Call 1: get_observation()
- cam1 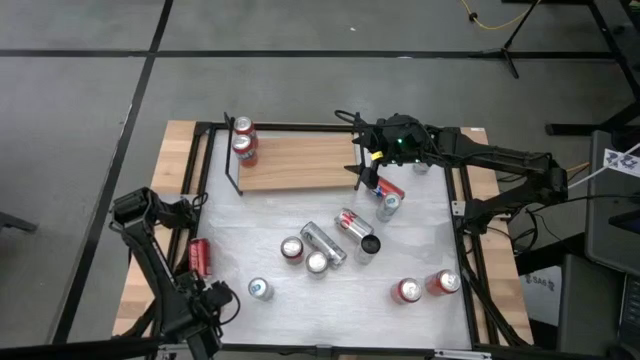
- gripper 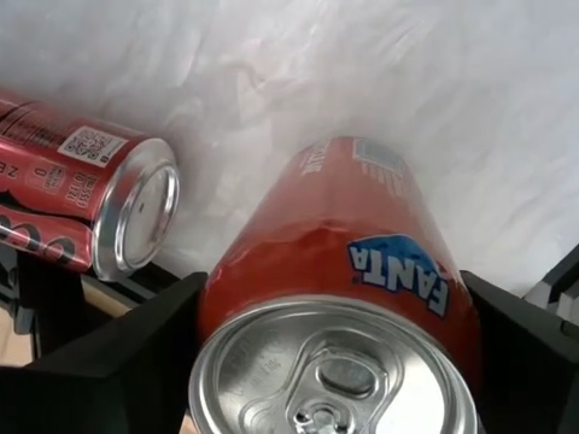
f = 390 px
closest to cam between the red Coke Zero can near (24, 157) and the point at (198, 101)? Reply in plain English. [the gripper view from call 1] In the depth comparison of the red Coke Zero can near (24, 157) and the point at (198, 101), the closer one is the red Coke Zero can near (24, 157).
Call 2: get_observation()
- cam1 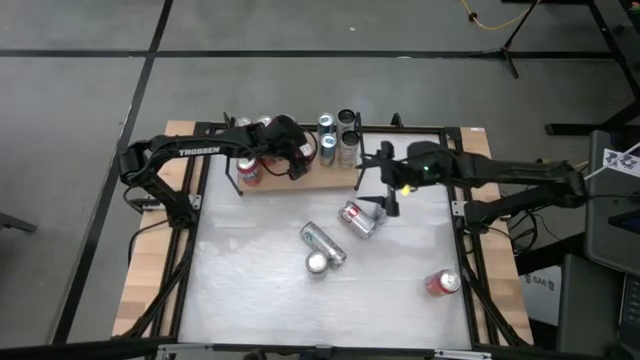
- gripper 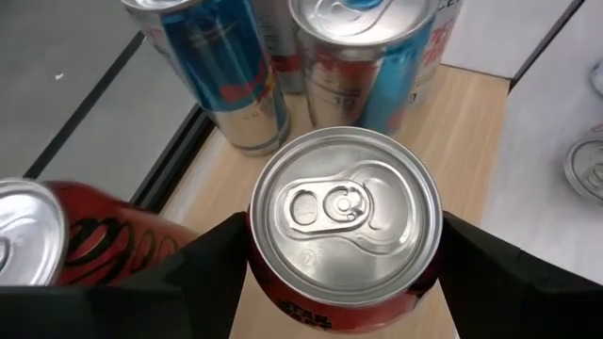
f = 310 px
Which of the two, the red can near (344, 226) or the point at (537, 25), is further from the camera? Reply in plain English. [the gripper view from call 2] Seen from the camera, of the red can near (344, 226) and the point at (537, 25) the further one is the point at (537, 25).
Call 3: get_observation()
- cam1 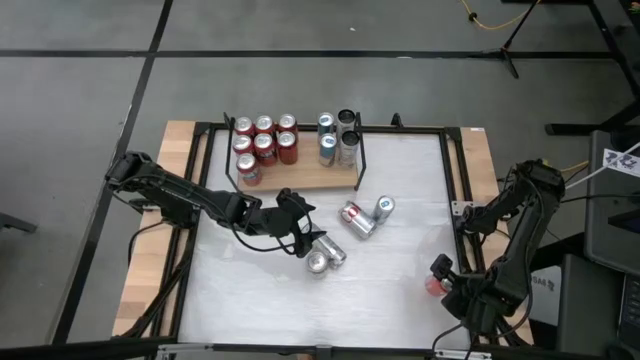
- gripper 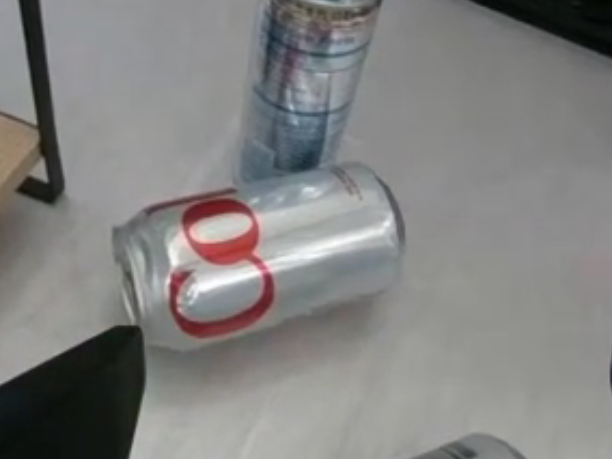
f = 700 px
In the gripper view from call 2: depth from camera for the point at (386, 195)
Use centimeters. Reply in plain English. The distance between the lens and the point at (386, 195) is 9.0 cm.
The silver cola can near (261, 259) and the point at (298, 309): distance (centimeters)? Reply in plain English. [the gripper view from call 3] The straight-line distance between the silver cola can near (261, 259) and the point at (298, 309) is 3.1 cm.
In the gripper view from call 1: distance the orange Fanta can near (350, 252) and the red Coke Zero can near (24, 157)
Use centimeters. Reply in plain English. The actual distance between the orange Fanta can near (350, 252) and the red Coke Zero can near (24, 157) is close to 13.5 cm.
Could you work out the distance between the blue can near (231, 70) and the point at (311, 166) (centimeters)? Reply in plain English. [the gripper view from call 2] Taking depth into account, the blue can near (231, 70) and the point at (311, 166) are 8.7 cm apart.
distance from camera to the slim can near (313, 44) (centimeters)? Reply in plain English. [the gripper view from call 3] The camera sees the slim can near (313, 44) at a depth of 29.4 cm.
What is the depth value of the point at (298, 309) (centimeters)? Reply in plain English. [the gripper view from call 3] The point at (298, 309) appears at a camera distance of 30.3 cm.
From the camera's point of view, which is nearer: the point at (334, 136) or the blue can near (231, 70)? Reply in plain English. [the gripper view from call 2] Of the two, the point at (334, 136) and the blue can near (231, 70), the one nearest the camera is the point at (334, 136).
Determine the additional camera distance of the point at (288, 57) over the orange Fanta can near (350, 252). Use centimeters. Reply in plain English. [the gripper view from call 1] Taking the orange Fanta can near (350, 252) as the reference, the point at (288, 57) is farther away by 9.9 cm.
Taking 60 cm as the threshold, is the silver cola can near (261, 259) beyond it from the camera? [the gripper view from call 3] No.
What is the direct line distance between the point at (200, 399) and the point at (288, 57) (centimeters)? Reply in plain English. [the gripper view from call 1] From the point at (200, 399) to the point at (288, 57) it is 14.1 cm.
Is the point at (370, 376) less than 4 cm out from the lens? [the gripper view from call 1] No.
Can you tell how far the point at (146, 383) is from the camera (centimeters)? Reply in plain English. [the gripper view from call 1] The point at (146, 383) lies at roughly 6.9 cm from the camera.
